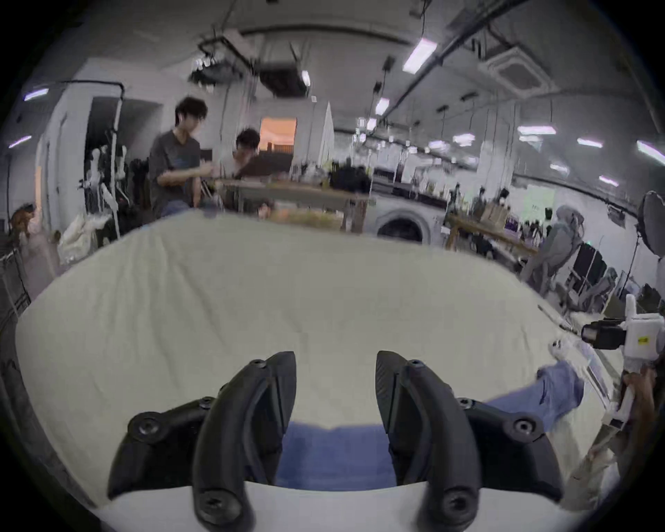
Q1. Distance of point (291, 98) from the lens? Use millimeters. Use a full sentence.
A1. The distance between the lens and point (291, 98) is 4394 mm.

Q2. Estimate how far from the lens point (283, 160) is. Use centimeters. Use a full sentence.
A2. Point (283, 160) is at a depth of 131.7 cm.

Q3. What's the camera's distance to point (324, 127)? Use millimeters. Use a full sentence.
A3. The distance between the lens and point (324, 127) is 4979 mm.

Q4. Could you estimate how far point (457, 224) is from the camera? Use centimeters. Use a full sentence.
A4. From the viewpoint of this photo, point (457, 224) is 124.8 cm away.

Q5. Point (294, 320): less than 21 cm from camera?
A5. no

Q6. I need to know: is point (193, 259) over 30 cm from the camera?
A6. yes

